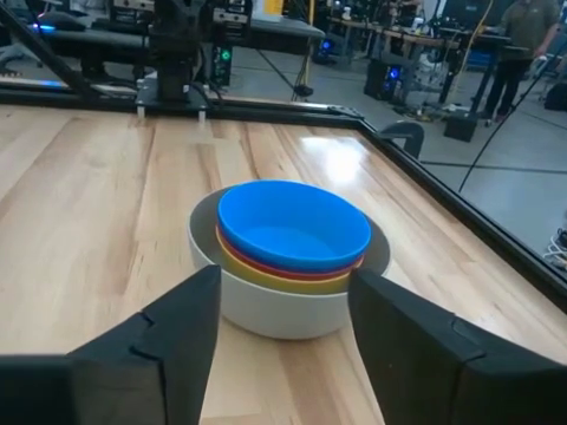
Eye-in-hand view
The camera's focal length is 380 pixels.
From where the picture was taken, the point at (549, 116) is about five hundred sixty-eight centimetres away.
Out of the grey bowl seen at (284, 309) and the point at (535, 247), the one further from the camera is the point at (535, 247).
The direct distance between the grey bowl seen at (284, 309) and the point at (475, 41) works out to four hundred eighty-nine centimetres.
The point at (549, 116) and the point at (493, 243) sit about six hundred forty-five centimetres from each other.
